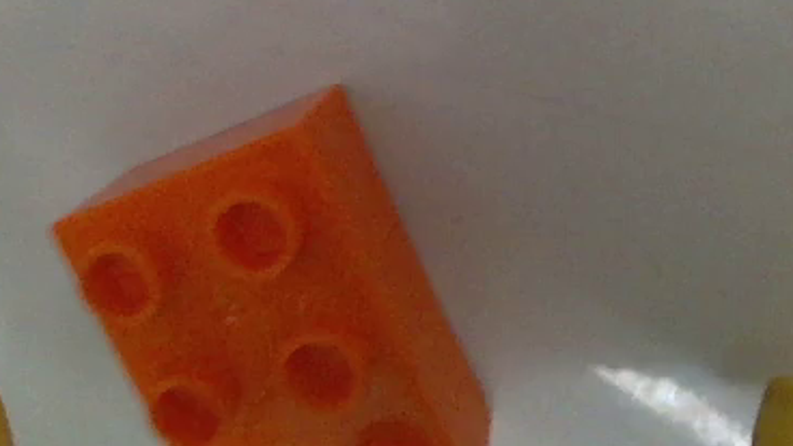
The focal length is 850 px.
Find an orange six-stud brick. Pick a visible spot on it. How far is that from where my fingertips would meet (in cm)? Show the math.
Where the fingertips would meet: pixel (379, 423), depth: about 9.4 cm
Orange six-stud brick: pixel (281, 337), depth: about 8.8 cm
Forward = object depth - fingertip depth = 8.8 - 9.4 = -0.6 cm
Right of the fingertips: about -1.0 cm
Down from the fingertips: about -1.1 cm
Straight-line distance = sqrt(forward^2 + right^2 + down^2) = sqrt((-0.6)^2 + (-1.0)^2 + (-1.1)^2) = 1.6 cm
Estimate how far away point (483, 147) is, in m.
0.10
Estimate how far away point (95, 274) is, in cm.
8.9
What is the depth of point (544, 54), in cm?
9.6
